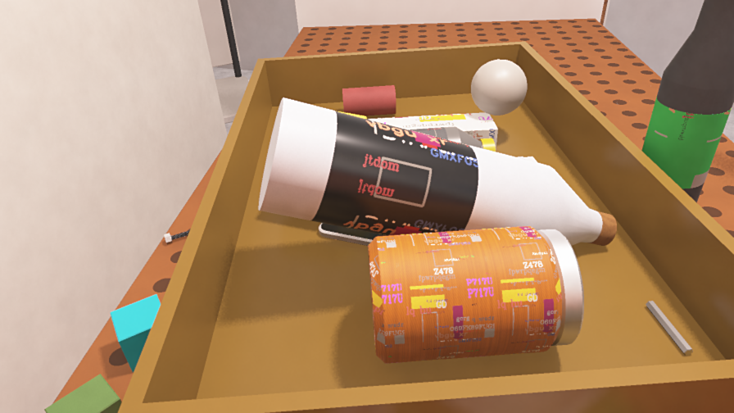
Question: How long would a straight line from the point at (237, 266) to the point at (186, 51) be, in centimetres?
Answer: Around 81.5 cm, point to point.

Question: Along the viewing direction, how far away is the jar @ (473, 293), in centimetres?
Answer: That's 33.0 cm.

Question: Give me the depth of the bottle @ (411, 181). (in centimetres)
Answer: Roughly 38.1 cm.

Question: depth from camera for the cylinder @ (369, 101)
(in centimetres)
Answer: That's 72.4 cm.

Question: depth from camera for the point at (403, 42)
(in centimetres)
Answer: The depth is 105.3 cm.

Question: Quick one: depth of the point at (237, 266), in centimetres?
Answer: Roughly 48.1 cm from the viewpoint.

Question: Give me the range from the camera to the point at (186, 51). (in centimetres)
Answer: Approximately 113.6 cm.

